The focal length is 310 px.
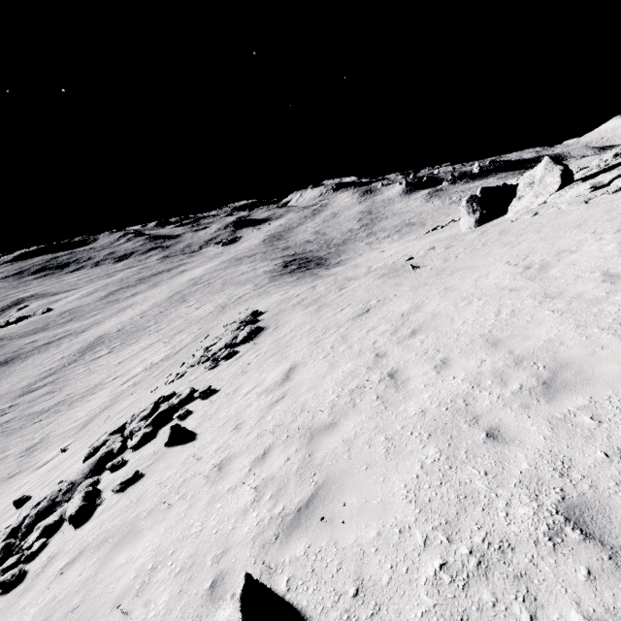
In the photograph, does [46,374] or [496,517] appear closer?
[496,517]

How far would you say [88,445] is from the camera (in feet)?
50.8

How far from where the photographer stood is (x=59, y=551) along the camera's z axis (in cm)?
686

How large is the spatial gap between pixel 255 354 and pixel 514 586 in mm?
11997

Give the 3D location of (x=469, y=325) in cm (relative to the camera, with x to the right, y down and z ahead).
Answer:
(398, 38, 779)

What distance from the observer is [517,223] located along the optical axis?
16547mm

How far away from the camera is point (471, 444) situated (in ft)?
14.1

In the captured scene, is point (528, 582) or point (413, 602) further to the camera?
point (413, 602)

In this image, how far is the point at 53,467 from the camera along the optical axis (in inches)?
602

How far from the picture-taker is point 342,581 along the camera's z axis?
337cm

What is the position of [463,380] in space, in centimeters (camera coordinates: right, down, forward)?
(282, 130, 573)

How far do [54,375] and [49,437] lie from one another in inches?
609

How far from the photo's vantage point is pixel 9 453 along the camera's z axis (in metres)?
19.4

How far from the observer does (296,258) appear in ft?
191

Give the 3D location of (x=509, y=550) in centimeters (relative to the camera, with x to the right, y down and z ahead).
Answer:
(190, 229, 296)

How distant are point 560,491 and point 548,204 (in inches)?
763

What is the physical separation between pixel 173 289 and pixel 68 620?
59.6 metres

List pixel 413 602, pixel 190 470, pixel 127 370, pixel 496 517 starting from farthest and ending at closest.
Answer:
1. pixel 127 370
2. pixel 190 470
3. pixel 496 517
4. pixel 413 602

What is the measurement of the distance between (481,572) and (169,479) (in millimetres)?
6787

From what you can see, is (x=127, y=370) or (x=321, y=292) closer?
(x=321, y=292)

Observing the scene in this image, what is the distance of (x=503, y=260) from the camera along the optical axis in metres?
11.5

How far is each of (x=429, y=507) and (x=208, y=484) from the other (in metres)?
4.54

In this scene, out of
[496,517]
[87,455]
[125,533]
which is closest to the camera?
[496,517]
